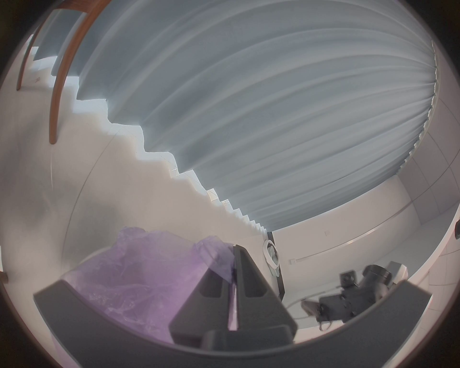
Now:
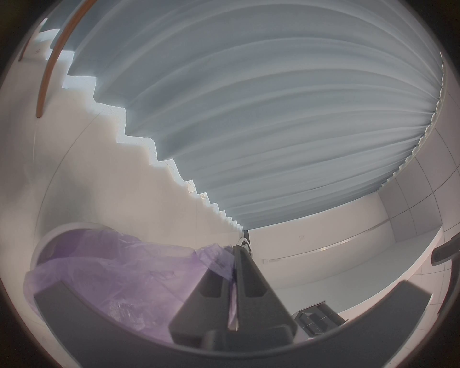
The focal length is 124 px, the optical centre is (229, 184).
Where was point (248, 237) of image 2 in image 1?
[272, 238]
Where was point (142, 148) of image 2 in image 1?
[163, 163]
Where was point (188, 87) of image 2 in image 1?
[201, 98]
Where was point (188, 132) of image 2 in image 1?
[206, 141]
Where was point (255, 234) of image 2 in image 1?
[279, 234]
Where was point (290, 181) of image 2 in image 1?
[310, 177]
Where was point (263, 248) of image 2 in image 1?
[289, 248]
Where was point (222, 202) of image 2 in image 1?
[245, 207]
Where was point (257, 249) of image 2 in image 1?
[282, 250]
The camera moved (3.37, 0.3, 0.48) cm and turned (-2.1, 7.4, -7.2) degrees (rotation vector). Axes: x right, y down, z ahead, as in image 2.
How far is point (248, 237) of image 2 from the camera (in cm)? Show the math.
Match in image 1: (272, 238)
Lens distortion: too large to triangulate
Depth by eye: about 194.6 cm
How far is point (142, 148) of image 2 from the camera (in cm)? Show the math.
Match in image 1: (163, 163)
Lens distortion: too large to triangulate
Depth by eye: about 55.3 cm
